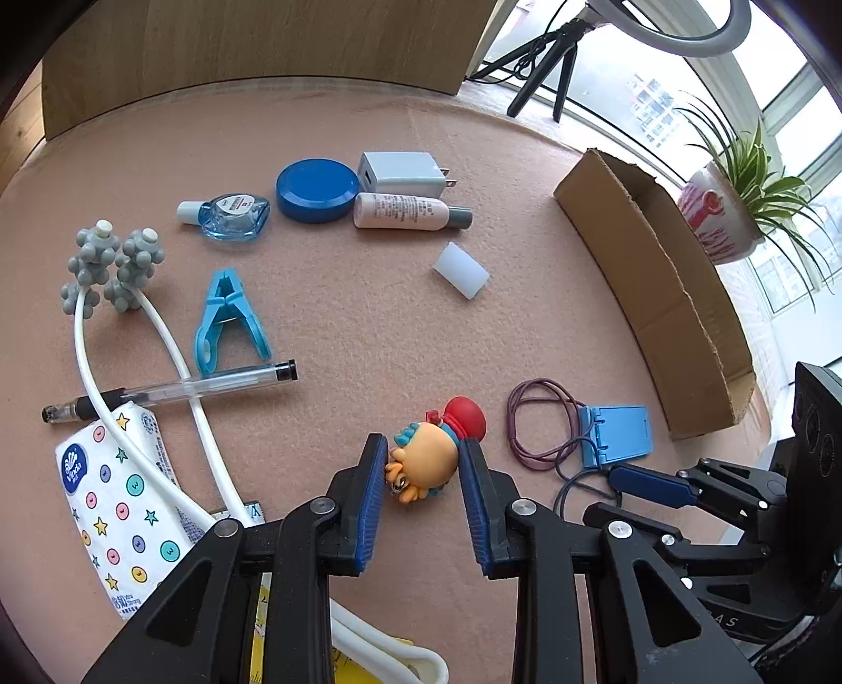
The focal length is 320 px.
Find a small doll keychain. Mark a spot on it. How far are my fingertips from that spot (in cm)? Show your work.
Where the fingertips would meet: pixel (422, 442), depth ~ 13.1 cm
Small doll keychain: pixel (425, 456), depth ~ 11.2 cm
Forward = object depth - fingertip depth = 11.2 - 13.1 = -1.9 cm
Right of the fingertips ~ 0.1 cm
Down from the fingertips ~ 0.0 cm
Straight-line distance = sqrt(forward**2 + right**2 + down**2) = sqrt((-1.9)**2 + 0.1**2 + 0.0**2) = 1.9 cm
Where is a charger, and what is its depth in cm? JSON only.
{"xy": [416, 174], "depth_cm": 17.2}
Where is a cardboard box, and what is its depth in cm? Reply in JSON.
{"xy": [668, 288], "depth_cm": 18.2}
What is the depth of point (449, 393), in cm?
15.3
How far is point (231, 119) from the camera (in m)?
0.17
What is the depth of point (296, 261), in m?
0.15
